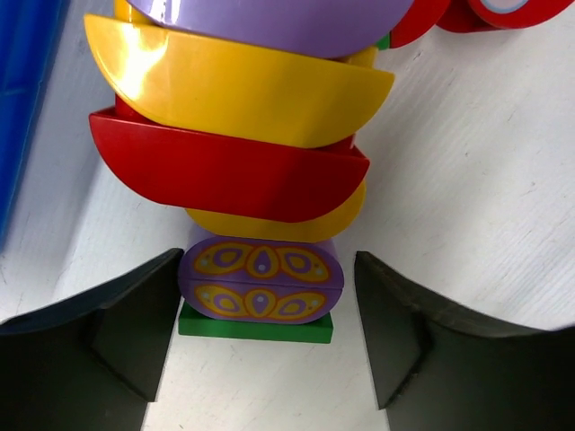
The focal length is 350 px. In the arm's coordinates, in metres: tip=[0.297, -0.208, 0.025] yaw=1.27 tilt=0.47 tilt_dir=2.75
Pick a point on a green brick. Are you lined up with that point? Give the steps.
Green brick: pixel (192, 322)
Going straight down, the gripper lands at: (268, 258)
Offset right in the picture ≈ -0.027 m
Offset up in the picture ≈ -0.008 m
Picture right, in the arm's axes = (cos(yaw), sin(yaw)) = (cos(1.27), sin(1.27)) = (0.296, 0.955)
Picture up, in the arm's axes = (-sin(yaw), cos(yaw)) = (-0.955, 0.296)
Move = offset right × picture right + offset up × picture up = -0.027 × (0.296, 0.955) + (-0.008) × (-0.955, 0.296) = (0.000, -0.028) m
Target = tip + move = (0.297, -0.208) + (0.000, -0.028) = (0.297, -0.236) m
Length of the move = √(0.000² + (-0.028)²) = 0.028 m
Lined up (within 0.02 m)? 0.028 ≥ 0.02, so no
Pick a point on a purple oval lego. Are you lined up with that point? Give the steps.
Purple oval lego: pixel (324, 29)
Going straight down, the gripper lands at: (268, 258)
Offset right in the picture ≈ 0.012 m
Offset up in the picture ≈ 0.082 m
Picture right, in the arm's axes = (cos(yaw), sin(yaw)) = (cos(1.27), sin(1.27)) = (0.296, 0.955)
Picture up, in the arm's axes = (-sin(yaw), cos(yaw)) = (-0.955, 0.296)
Move = offset right × picture right + offset up × picture up = 0.012 × (0.296, 0.955) + 0.082 × (-0.955, 0.296) = (-0.075, 0.036) m
Target = tip + move = (0.297, -0.208) + (-0.075, 0.036) = (0.222, -0.172) m
Length of the move = √((-0.075)² + 0.036²) = 0.083 m
Lined up (within 0.02 m)? 0.083 ≥ 0.02, so no
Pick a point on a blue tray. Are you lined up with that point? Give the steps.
Blue tray: pixel (30, 22)
Going straight down, the gripper lands at: (268, 258)
Offset right in the picture ≈ -0.075 m
Offset up in the picture ≈ 0.088 m
Picture right, in the arm's axes = (cos(yaw), sin(yaw)) = (cos(1.27), sin(1.27)) = (0.296, 0.955)
Picture up, in the arm's axes = (-sin(yaw), cos(yaw)) = (-0.955, 0.296)
Move = offset right × picture right + offset up × picture up = -0.075 × (0.296, 0.955) + 0.088 × (-0.955, 0.296) = (-0.106, -0.046) m
Target = tip + move = (0.297, -0.208) + (-0.106, -0.046) = (0.191, -0.254) m
Length of the move = √((-0.106)² + (-0.046)²) = 0.116 m
Lined up (within 0.02 m)? 0.116 ≥ 0.02, so no
